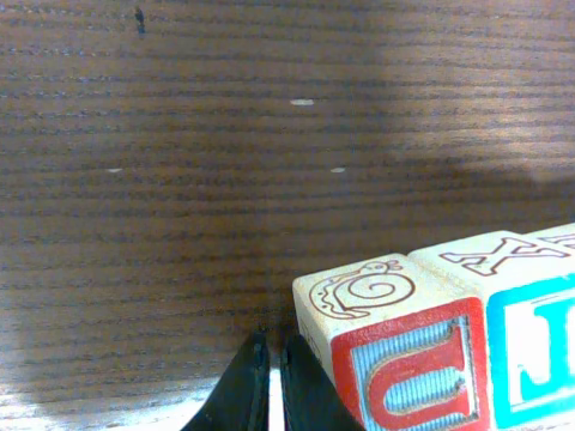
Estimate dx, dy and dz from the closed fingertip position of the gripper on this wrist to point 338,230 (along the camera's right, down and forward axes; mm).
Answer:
(16, -30, 1)

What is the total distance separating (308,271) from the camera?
9.6 centimetres

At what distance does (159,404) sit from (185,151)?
0.201 ft

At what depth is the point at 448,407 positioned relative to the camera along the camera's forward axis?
7.5cm

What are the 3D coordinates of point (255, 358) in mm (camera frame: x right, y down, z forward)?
(-6, 29, 78)

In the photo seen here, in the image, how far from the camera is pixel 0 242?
81 millimetres

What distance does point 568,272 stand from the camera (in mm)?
78

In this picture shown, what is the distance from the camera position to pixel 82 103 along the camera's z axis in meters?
0.080

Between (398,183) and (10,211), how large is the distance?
0.289ft

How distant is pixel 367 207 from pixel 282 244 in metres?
0.023

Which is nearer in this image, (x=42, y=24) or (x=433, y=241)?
(x=42, y=24)

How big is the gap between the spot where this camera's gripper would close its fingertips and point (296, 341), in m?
0.013

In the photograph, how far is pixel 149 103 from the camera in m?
0.082

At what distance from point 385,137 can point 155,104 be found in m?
0.053

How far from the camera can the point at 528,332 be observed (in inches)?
3.00

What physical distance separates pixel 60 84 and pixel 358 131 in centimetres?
6.6

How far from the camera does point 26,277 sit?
83 mm

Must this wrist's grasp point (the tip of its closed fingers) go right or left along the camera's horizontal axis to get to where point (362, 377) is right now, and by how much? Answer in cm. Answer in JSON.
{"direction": "right", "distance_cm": 1.8}

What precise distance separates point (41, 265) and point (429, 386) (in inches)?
3.31

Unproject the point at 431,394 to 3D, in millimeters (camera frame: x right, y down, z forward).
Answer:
(27, 34, 74)

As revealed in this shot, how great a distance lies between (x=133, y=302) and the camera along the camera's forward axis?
0.088m

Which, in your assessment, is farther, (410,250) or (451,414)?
(410,250)

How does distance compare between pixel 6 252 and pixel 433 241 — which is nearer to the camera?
pixel 6 252

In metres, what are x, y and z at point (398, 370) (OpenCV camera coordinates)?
(0.020, 0.029, 0.072)
